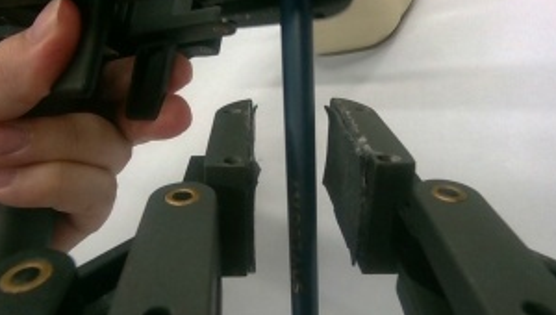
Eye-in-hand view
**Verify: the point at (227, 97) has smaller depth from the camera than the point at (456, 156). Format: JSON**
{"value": false}

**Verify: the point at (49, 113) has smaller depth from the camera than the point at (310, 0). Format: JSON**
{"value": false}

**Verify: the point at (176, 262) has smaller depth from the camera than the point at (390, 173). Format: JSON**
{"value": true}

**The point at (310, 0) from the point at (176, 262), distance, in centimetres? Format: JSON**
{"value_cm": 6.5}

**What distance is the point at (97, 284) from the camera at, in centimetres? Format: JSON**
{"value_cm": 6.8}

